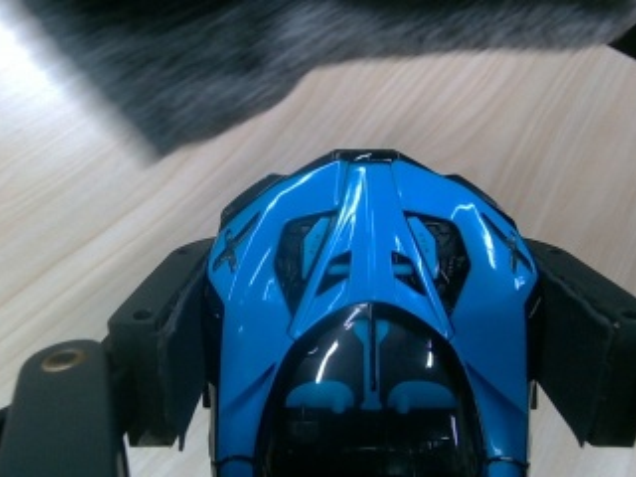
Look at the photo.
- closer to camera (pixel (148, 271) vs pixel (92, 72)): pixel (148, 271)
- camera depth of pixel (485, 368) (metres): 0.072
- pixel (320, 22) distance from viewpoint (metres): 0.318
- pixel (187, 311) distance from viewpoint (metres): 0.075
